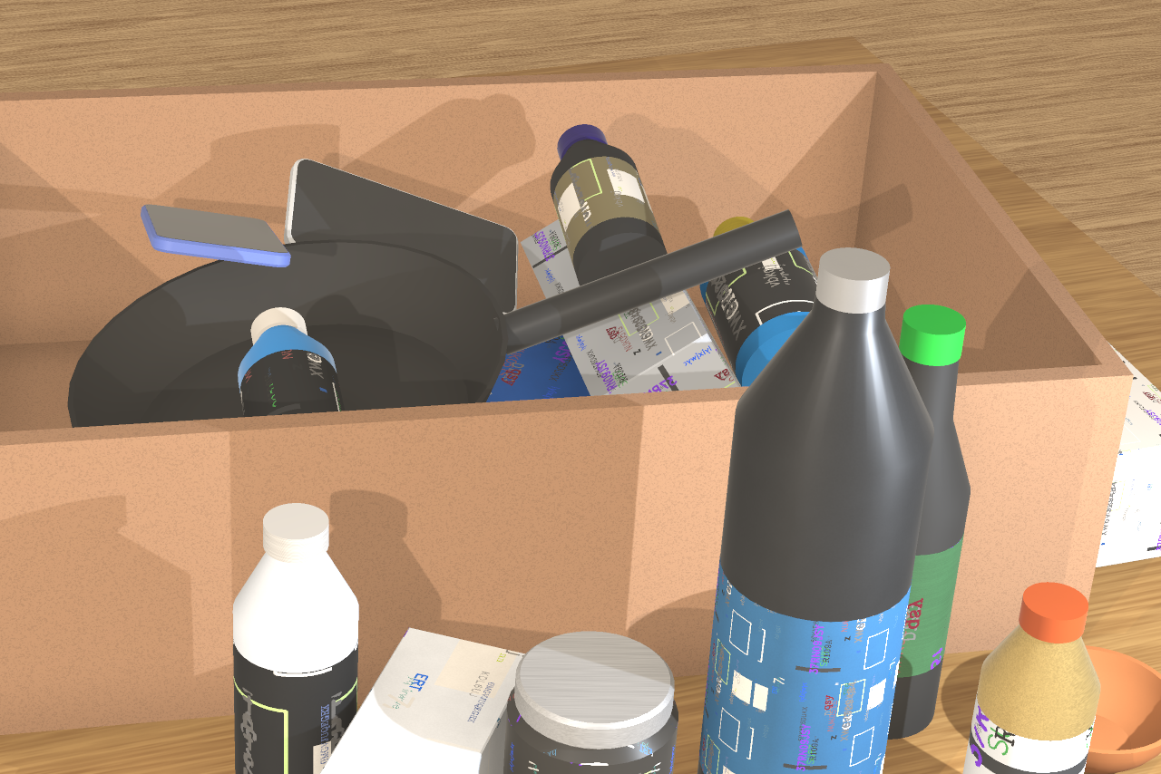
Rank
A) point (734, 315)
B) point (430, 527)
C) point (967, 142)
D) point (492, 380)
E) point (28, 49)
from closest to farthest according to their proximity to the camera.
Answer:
point (430, 527) < point (492, 380) < point (734, 315) < point (967, 142) < point (28, 49)

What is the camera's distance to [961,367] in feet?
4.867

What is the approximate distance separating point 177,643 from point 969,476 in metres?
0.413

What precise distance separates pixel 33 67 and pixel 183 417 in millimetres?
2522

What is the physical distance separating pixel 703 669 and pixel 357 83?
449mm

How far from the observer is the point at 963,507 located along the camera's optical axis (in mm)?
1225

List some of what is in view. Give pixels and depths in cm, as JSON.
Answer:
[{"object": "phone", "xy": [400, 222], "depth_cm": 150.2}, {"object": "bottle", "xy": [601, 206], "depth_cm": 140.4}]

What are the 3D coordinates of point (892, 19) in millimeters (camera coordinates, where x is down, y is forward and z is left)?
(-613, 4151, -519)

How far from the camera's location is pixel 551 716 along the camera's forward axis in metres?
1.125

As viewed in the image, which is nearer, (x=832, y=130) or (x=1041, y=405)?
(x=1041, y=405)

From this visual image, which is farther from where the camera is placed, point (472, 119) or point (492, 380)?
point (472, 119)

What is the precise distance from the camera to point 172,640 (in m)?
1.236

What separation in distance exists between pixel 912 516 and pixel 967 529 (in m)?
0.221

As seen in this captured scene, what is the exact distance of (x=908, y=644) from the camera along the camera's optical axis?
1.252m

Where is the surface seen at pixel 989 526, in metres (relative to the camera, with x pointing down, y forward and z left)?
(0.073, 1.310, -0.215)

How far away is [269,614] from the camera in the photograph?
1.139 metres

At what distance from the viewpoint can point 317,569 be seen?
114.0cm

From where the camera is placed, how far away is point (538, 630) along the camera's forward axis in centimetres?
128.2
